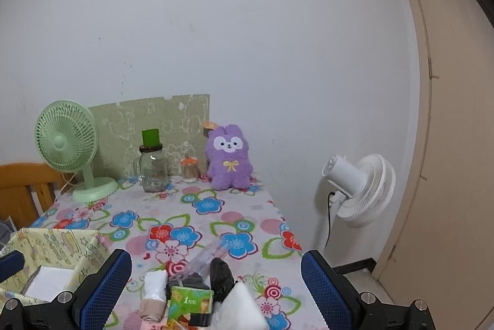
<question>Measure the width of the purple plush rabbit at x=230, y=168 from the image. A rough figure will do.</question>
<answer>12 cm</answer>
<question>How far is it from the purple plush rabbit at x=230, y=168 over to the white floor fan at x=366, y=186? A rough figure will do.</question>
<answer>48 cm</answer>
